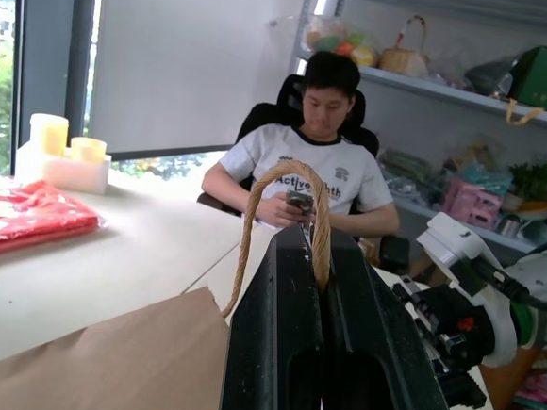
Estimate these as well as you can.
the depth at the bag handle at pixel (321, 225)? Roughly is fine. Approx. 3 in.
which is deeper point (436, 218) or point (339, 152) Point (339, 152).
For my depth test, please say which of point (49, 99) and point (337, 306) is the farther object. Point (49, 99).
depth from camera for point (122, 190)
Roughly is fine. Approx. 28 in.
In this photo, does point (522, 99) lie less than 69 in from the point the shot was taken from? Yes.
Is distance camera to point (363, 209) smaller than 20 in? No.
